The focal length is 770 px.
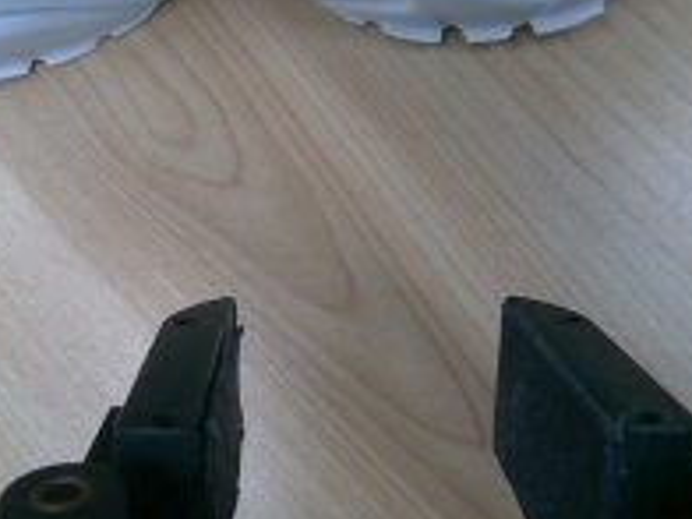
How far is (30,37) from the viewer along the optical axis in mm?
158

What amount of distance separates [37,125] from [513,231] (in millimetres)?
107

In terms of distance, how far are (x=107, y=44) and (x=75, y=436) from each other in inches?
3.42

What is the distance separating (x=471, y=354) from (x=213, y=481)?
9.7 centimetres

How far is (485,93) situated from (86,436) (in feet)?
0.372

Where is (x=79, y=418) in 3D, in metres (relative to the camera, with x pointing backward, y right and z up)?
(-0.163, -0.058, -0.035)

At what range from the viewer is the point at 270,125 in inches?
6.61

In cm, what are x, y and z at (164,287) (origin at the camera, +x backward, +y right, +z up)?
(-16.5, -4.0, -0.6)

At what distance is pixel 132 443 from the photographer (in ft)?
0.232

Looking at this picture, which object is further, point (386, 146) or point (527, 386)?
point (386, 146)

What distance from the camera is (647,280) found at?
163 mm

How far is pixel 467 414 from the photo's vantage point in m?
0.161

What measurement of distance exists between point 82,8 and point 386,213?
75mm

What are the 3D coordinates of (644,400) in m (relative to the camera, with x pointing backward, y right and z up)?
(-0.075, 0.029, -0.014)

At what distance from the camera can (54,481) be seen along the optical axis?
0.069 meters

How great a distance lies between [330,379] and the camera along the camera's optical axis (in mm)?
163

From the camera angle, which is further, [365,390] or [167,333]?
[365,390]

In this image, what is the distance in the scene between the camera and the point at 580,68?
0.167m

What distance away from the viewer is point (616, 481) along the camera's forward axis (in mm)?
72

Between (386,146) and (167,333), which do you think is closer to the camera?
(167,333)

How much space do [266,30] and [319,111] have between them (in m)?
0.022
